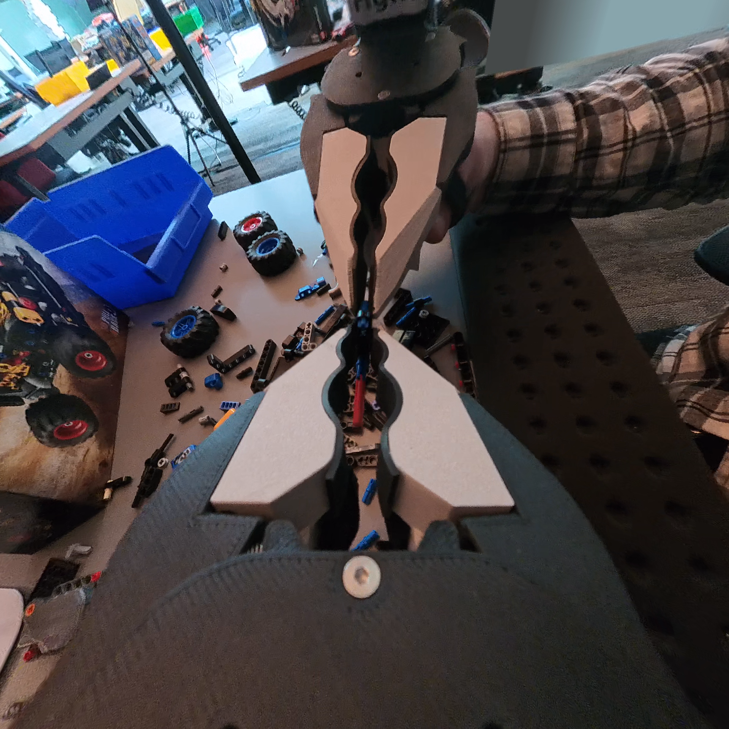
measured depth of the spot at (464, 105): 14.5 cm
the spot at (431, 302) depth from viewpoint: 27.5 cm
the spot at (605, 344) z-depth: 19.1 cm
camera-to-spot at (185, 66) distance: 104.8 cm
